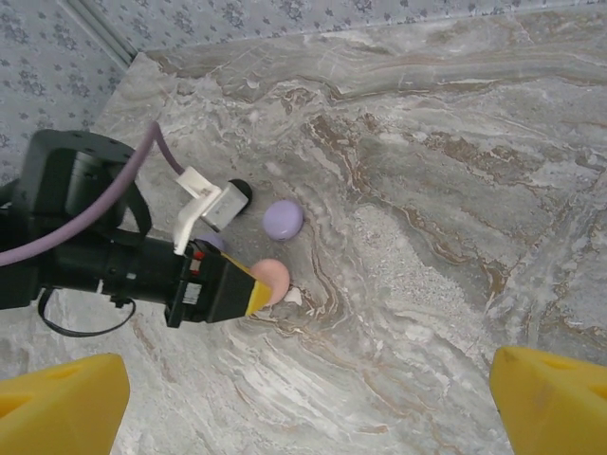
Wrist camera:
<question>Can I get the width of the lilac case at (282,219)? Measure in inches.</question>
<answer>1.9 in</answer>
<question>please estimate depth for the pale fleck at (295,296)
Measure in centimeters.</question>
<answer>40.1 cm</answer>
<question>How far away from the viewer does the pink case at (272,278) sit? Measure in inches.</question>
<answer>15.3 in</answer>
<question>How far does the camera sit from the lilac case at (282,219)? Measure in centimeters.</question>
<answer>42.8 cm</answer>
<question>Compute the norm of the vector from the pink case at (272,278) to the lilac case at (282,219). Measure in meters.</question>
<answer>0.074 m</answer>
